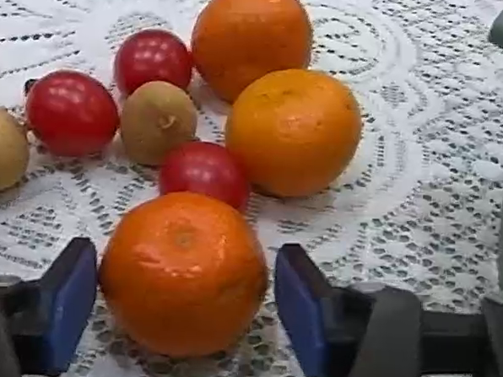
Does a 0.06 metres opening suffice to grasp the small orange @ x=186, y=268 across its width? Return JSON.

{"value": true}

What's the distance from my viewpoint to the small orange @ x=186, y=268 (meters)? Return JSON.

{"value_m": 0.137}

